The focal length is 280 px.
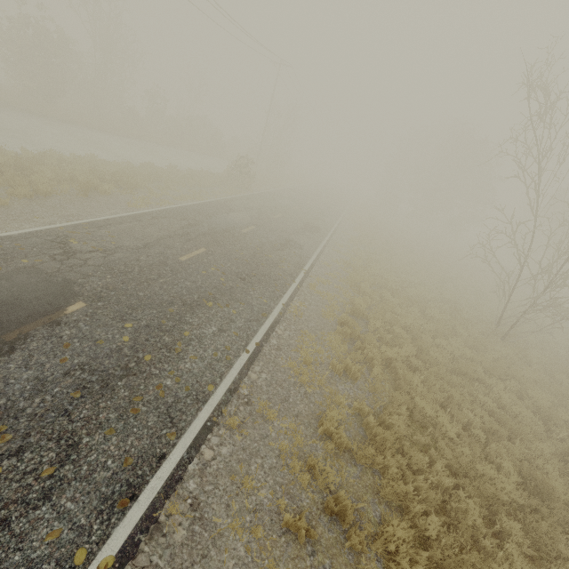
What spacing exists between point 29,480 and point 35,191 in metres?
11.0

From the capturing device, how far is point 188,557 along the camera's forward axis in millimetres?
3600

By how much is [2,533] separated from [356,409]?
6003 mm

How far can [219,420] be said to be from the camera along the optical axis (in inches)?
209

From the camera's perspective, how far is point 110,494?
3.72 meters

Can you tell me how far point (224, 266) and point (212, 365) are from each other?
15.5 feet

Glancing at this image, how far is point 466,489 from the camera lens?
5.73 meters

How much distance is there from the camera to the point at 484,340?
1260 cm

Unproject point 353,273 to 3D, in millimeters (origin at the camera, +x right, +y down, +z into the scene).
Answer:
(3235, -522, 13359)

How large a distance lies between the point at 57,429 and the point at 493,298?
24114mm

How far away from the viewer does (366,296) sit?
479 inches

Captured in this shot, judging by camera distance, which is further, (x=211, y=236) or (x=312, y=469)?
(x=211, y=236)

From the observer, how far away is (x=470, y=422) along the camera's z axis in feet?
26.0

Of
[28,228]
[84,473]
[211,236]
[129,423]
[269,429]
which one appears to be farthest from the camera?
[211,236]

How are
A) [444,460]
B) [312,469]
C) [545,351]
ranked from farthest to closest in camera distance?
[545,351], [444,460], [312,469]

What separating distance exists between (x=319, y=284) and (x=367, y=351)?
4357 millimetres

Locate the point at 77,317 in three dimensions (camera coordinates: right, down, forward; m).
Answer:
(-4.28, 0.69, 5.89)

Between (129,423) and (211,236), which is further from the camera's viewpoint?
(211,236)

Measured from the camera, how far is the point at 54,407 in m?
4.30
